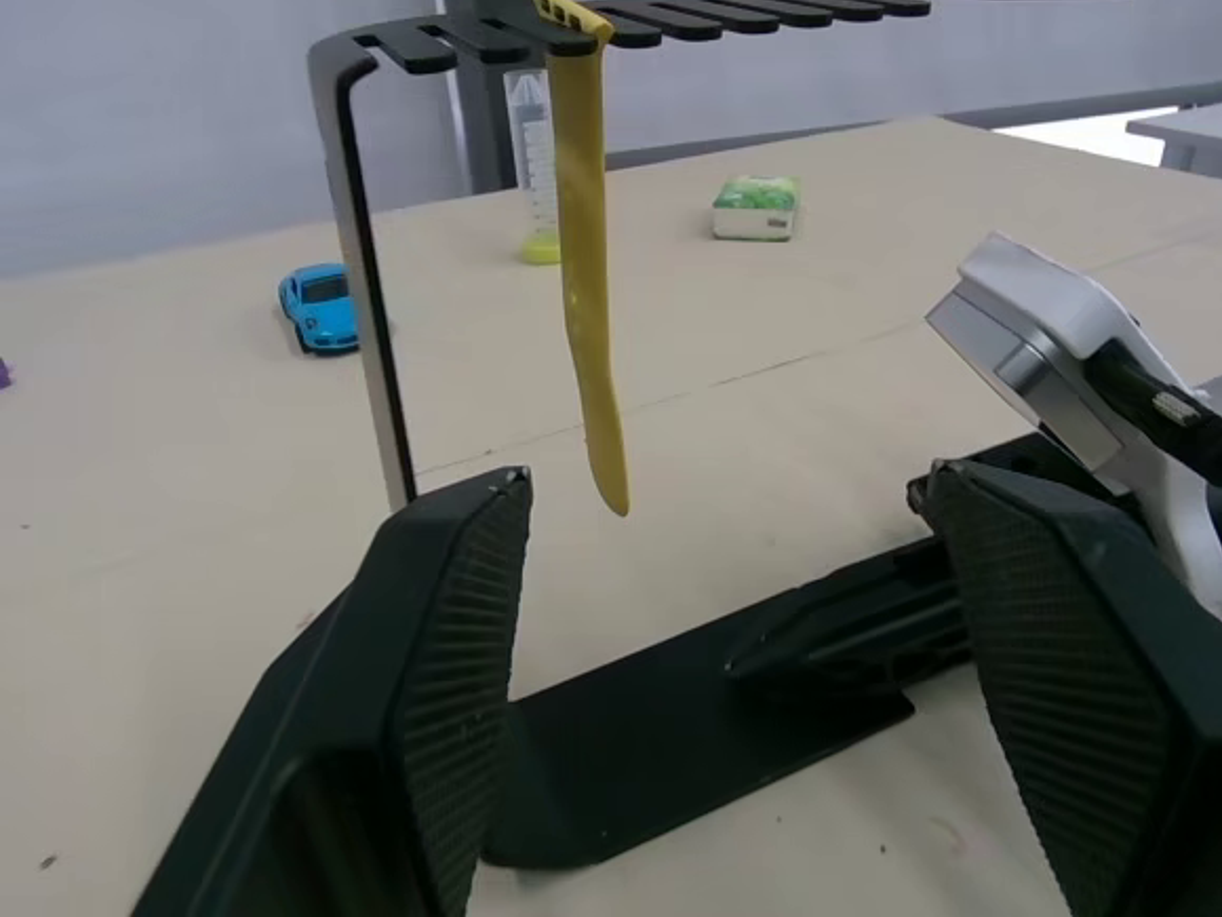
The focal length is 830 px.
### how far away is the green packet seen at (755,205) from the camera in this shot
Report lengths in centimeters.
Roughly 56.0 cm from the viewpoint.

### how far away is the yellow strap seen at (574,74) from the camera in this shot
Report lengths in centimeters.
Roughly 12.6 cm from the viewpoint.

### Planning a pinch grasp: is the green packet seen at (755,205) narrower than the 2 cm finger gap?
No

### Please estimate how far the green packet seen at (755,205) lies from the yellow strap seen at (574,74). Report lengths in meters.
Approximately 0.449 m.

